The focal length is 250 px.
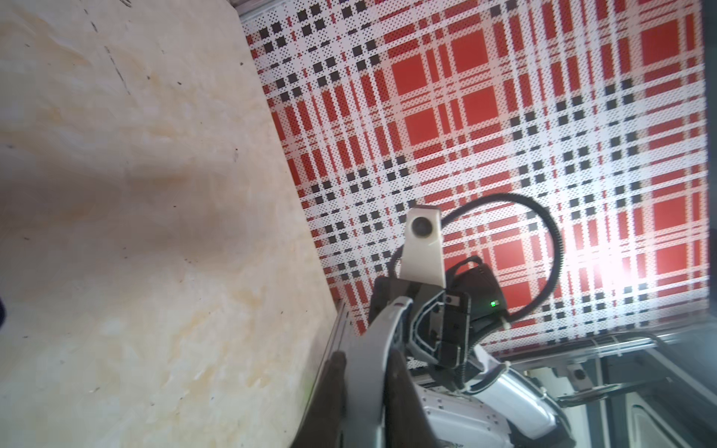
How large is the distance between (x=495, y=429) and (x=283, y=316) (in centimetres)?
39.4

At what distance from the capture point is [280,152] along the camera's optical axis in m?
0.572

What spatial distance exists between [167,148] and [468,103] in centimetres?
58.8

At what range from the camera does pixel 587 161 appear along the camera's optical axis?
1.949 ft

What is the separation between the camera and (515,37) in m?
0.555

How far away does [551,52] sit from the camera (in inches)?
21.82

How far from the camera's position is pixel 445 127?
609mm

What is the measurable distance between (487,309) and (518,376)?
18.9 centimetres

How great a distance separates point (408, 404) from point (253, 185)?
1.413 feet

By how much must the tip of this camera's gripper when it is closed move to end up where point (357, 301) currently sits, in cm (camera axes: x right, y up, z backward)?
(-1.7, -16.8, -64.6)

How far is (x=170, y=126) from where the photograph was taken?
0.966 ft

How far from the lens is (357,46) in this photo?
1.937 ft

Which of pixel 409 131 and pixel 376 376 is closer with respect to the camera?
pixel 376 376

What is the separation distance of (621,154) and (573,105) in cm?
15.8

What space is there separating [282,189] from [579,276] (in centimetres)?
77.1

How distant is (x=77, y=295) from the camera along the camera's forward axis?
0.180 m

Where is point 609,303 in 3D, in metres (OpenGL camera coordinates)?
(0.650, -0.203, -0.666)

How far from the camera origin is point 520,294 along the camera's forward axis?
26.95 inches

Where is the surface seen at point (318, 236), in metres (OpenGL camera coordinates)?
(-0.127, -0.040, -0.706)

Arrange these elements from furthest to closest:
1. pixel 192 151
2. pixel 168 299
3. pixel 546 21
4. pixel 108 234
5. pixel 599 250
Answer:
pixel 599 250 → pixel 546 21 → pixel 192 151 → pixel 168 299 → pixel 108 234

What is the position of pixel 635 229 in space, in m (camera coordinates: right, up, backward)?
(0.667, -0.017, -0.618)

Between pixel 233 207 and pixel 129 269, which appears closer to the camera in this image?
pixel 129 269

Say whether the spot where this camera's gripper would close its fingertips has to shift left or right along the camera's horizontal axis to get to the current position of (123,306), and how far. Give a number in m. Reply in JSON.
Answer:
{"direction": "left", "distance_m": 0.194}

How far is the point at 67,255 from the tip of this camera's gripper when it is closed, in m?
0.229

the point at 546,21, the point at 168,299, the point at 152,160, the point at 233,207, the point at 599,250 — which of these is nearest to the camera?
the point at 168,299

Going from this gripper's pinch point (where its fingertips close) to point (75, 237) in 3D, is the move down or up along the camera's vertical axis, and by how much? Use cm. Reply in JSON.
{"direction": "up", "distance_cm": 4.0}

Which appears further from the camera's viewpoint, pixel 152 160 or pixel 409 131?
pixel 409 131
